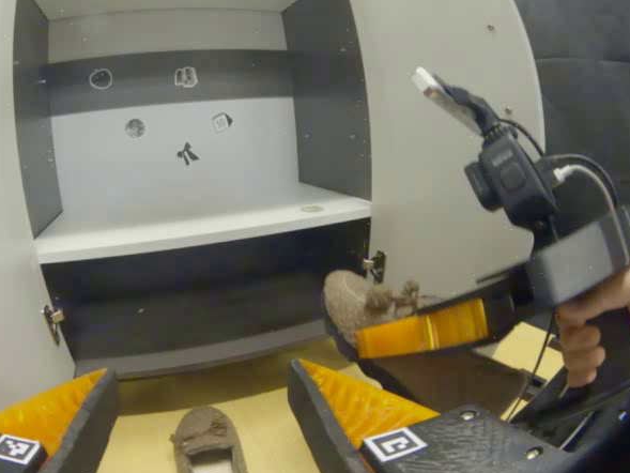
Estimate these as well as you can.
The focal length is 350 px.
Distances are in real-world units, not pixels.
* **measured distance pixel (293, 47) to pixel (290, 0):** 10.8 centimetres
* **lens-to-pixel (290, 0) distance:** 49.2 centimetres
* **depth difference (pixel (172, 138) farther than pixel (445, 161)):** 18.1 centimetres
* **far object pixel (138, 59) vs pixel (293, 47):** Pixel (293, 47)
* **pixel (404, 131) camera distance:** 40.4 centimetres
* **pixel (143, 231) z-depth:** 37.4 centimetres
* **d(pixel (404, 131), pixel (143, 231)):** 35.4 centimetres
* **measured distance pixel (138, 59) to pixel (445, 161):** 52.7 centimetres
